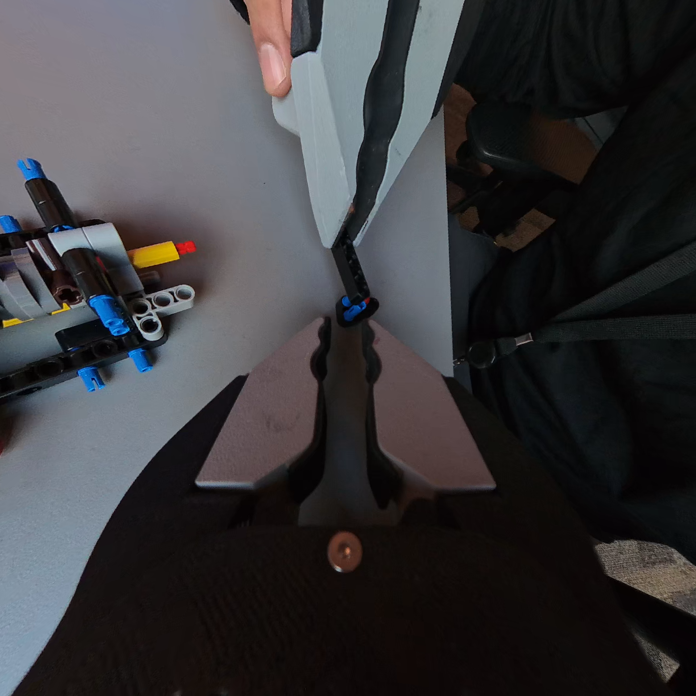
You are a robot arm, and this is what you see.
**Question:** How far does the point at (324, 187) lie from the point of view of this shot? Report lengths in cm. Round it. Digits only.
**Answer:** 12

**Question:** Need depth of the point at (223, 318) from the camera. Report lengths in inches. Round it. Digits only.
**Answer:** 5

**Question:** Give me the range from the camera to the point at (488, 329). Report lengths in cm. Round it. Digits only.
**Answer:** 31

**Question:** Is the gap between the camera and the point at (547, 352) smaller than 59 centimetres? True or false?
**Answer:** True.

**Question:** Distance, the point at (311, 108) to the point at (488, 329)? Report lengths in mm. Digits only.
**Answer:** 272

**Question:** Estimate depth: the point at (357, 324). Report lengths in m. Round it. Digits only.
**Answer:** 0.16

